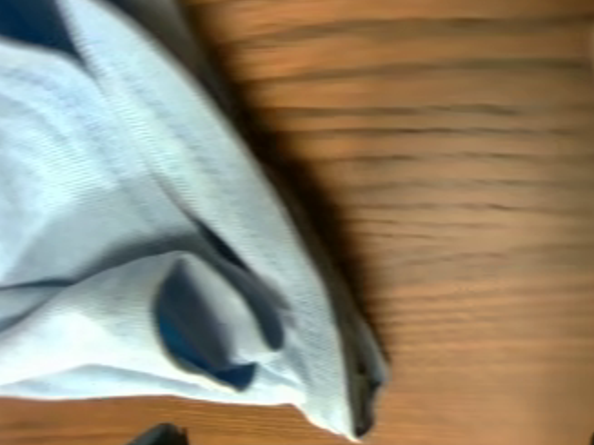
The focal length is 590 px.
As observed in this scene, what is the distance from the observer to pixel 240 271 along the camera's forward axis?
0.16 m

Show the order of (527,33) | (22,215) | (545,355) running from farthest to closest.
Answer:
(22,215) → (545,355) → (527,33)

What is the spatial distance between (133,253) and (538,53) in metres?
0.12

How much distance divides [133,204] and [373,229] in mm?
63

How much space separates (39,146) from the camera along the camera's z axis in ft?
0.53

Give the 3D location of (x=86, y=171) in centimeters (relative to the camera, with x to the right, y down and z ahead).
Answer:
(-5.3, -1.3, 16.1)

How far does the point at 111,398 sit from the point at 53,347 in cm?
7.1

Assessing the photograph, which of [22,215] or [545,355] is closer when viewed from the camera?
[545,355]

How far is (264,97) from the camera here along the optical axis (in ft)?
0.44

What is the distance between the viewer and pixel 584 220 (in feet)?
0.40

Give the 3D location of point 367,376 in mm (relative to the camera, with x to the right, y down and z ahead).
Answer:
(22, 47, 175)

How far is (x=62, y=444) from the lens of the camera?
0.30 m

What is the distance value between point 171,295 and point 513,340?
0.09 metres

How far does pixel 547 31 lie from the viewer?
4.00 inches

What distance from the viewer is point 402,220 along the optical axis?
0.14 metres

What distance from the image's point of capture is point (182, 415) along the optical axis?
0.24m

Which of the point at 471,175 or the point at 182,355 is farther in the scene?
the point at 182,355

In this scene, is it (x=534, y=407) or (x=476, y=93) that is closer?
(x=476, y=93)

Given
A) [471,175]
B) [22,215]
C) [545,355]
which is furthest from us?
[22,215]

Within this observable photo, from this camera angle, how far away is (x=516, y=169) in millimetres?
121

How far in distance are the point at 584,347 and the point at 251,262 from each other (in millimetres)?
89

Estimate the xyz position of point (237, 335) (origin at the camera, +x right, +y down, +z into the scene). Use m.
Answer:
(-0.015, 0.030, 0.160)

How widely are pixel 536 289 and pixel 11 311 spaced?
0.527 ft
